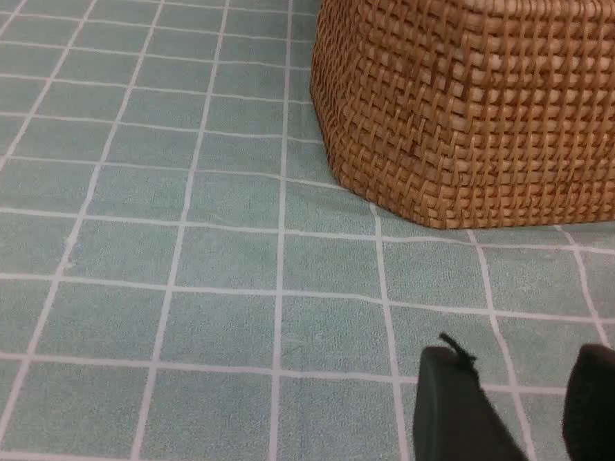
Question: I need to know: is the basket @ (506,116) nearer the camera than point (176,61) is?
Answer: Yes.

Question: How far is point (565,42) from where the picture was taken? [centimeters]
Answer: 25.9 cm or so.

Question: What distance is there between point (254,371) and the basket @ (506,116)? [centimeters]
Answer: Around 15.3 cm.

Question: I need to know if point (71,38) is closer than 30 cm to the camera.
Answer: No.

